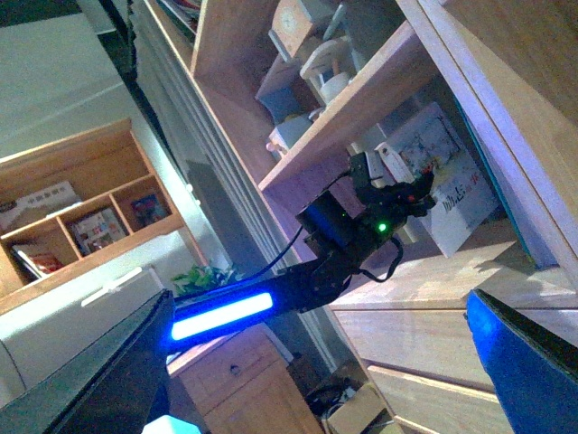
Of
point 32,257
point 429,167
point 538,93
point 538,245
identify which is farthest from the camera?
point 32,257

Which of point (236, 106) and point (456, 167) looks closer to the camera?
point (456, 167)

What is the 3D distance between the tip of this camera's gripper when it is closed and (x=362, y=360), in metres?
0.867

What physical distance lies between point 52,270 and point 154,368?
1999 millimetres

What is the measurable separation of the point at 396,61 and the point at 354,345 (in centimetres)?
66.6

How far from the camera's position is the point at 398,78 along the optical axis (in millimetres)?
543

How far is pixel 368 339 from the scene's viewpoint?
2.629ft

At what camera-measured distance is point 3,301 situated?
154.6 cm

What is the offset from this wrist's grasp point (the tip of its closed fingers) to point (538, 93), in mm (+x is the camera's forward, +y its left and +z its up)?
(264, -248, 153)

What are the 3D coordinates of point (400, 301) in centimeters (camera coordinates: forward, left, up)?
(63.5, -19.7, -14.2)

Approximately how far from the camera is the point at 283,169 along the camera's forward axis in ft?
2.525

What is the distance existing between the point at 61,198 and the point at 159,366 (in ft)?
7.077

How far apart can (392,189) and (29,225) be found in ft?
5.947

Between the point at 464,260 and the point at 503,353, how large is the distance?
60.4 centimetres

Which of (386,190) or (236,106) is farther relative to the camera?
(236,106)

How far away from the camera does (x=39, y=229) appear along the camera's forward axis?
1739 millimetres

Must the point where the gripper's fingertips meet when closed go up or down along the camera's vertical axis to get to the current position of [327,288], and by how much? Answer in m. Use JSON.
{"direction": "down", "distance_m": 0.064}

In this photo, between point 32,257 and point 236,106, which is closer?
point 236,106

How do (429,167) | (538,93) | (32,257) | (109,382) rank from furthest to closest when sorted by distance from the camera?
(32,257), (429,167), (538,93), (109,382)

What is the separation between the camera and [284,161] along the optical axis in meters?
0.739

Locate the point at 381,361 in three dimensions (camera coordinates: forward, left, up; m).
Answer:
(0.800, -0.207, -0.313)

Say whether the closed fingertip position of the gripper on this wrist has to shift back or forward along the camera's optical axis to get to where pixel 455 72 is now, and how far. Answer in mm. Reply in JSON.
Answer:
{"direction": "forward", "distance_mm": 260}

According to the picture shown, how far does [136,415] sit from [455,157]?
67.0 cm

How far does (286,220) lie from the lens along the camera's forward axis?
90.2 cm

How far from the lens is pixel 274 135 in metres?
0.864

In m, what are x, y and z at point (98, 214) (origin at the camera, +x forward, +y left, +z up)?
(1.902, 1.011, 0.034)

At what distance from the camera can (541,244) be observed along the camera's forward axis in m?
0.438
